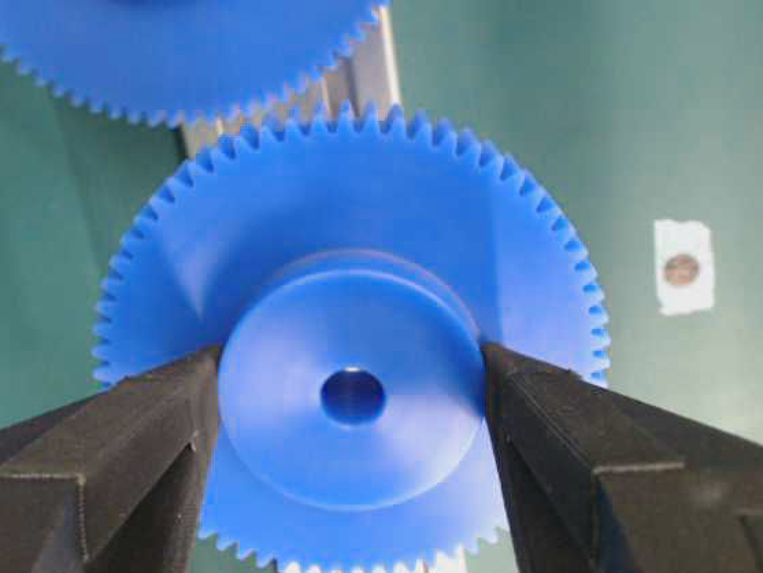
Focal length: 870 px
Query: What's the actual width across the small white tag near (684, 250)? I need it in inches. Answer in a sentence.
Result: Width-wise, the small white tag near (684, 250) comes in at 0.7 in.
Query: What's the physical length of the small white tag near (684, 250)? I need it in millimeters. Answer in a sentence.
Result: The longest side of the small white tag near (684, 250) is approximately 31 mm.
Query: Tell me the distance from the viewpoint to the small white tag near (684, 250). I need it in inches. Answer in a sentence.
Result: The range from the camera to the small white tag near (684, 250) is 11.2 in.
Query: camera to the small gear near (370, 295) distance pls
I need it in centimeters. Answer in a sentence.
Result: From the lens, the small gear near (370, 295) is about 14.0 cm away.
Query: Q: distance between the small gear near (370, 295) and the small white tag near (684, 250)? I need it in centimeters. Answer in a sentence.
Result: As the crow flies, the small gear near (370, 295) to the small white tag near (684, 250) is 17.8 cm.
